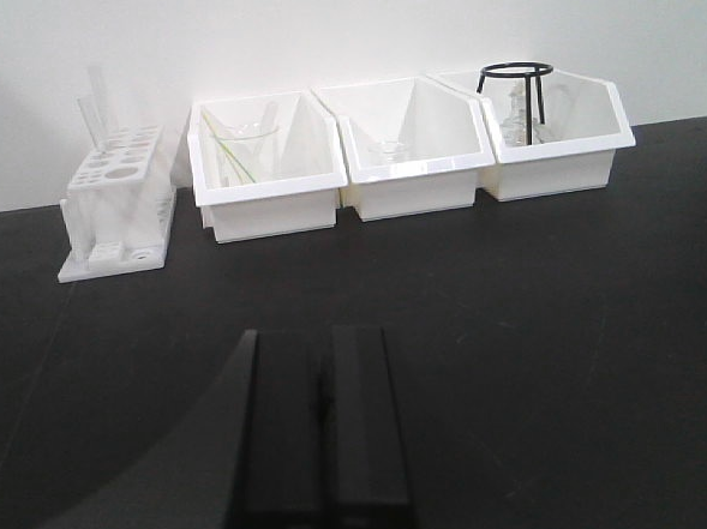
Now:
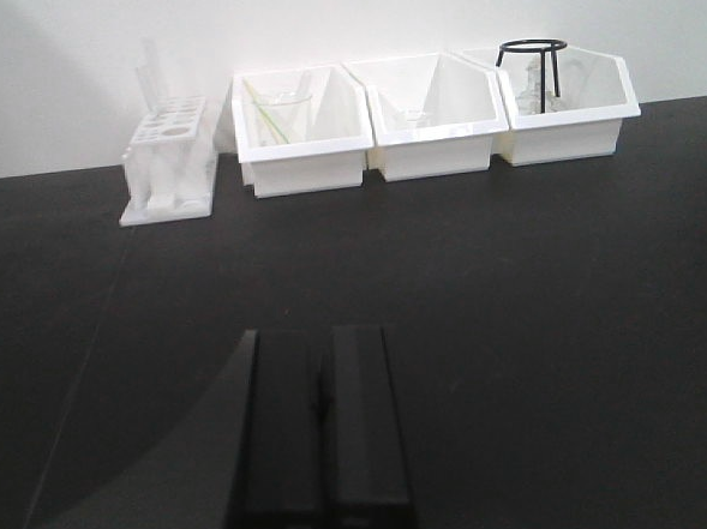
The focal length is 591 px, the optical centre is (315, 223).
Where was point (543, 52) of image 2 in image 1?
[527, 77]
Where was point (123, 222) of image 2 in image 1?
[61, 278]
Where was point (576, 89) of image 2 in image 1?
[563, 115]
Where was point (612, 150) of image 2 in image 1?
[605, 182]
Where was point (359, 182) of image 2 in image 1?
[332, 223]
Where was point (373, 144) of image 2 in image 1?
[347, 182]
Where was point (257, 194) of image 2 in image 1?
[218, 240]
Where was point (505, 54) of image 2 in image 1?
[487, 79]
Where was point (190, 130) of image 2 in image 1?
[139, 170]
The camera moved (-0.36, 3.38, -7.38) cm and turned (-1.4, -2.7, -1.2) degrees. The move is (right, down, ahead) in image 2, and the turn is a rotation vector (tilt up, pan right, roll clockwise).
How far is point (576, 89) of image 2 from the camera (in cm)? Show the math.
Match in image 1: (563, 115)
Lens distortion: small
With the camera's turn undone = (563, 115) rotated by (1.4, 2.7, 1.2) degrees = (600, 103)
Disparity in x = 600 - 576 = 24 px
Pixels from centre = 600 - 315 = 285 px
Depth = (focal length * move right - pixels from centre * move ahead) / disparity = (591 * (-0.36) - 285 * (-7.38)) / 24 = (-212.76 - (-2103.3)) / 24 = 1890.54 / 24 = 78.8 cm
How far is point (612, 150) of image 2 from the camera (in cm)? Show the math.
Match in image 1: (605, 182)
Lens distortion: small
With the camera's turn undone = (605, 182) rotated by (1.4, 2.7, 1.2) degrees = (642, 173)
Disparity in x = 642 - 612 = 30 px
Pixels from centre = 642 - 315 = 327 px
Depth = (focal length * move right - pixels from centre * move ahead) / disparity = (591 * (-0.36) - 327 * (-7.38)) / 30 = (-212.76 - (-2413.26)) / 30 = 2200.5 / 30 = 73.3 cm
